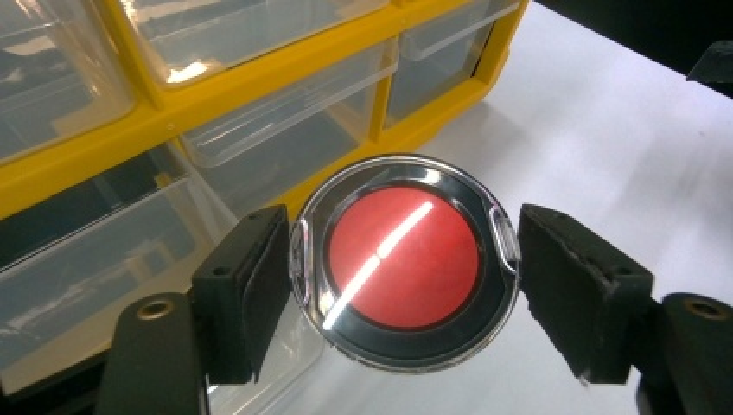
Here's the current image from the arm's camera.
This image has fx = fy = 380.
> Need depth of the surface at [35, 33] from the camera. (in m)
The depth of the surface at [35, 33] is 0.102 m.
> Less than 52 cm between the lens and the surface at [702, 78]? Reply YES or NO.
YES
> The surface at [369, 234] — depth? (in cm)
The z-distance from the camera to the surface at [369, 234] is 8.7 cm.
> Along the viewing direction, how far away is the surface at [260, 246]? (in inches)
The camera is separated from the surface at [260, 246] by 3.1 in.
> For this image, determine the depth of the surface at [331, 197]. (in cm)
The surface at [331, 197] is at a depth of 9.0 cm.
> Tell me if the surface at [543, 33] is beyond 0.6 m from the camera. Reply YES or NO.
NO
